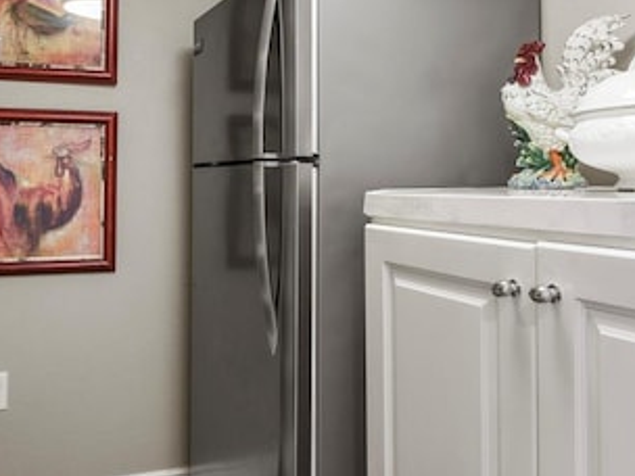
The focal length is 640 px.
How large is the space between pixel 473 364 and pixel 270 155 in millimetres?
725

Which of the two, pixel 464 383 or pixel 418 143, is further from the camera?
pixel 418 143

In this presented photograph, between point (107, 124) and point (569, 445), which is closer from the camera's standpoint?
point (569, 445)

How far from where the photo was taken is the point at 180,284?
239cm

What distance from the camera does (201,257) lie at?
7.01ft

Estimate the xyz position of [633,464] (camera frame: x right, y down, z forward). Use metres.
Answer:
(0.39, 0.28, 0.94)

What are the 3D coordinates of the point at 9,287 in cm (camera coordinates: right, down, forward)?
(-107, 18, 209)

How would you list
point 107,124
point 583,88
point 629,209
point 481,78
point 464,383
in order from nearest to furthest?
point 629,209
point 464,383
point 583,88
point 481,78
point 107,124

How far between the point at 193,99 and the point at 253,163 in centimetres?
65

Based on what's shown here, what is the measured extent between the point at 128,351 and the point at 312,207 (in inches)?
45.0

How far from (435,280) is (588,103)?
416 mm

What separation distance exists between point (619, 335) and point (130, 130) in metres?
1.76

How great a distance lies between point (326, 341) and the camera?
157cm

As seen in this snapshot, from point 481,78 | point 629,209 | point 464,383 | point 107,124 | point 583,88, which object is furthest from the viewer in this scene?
point 107,124

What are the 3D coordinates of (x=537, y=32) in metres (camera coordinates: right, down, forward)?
(0.60, -0.58, 1.88)

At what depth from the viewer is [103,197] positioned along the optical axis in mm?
2214

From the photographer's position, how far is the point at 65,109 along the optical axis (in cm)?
212

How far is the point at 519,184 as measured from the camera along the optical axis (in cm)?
147

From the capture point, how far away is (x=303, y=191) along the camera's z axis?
1.53 metres

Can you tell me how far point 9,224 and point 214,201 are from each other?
0.74 meters

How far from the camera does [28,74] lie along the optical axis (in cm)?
204

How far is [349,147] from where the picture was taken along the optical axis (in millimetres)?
1566
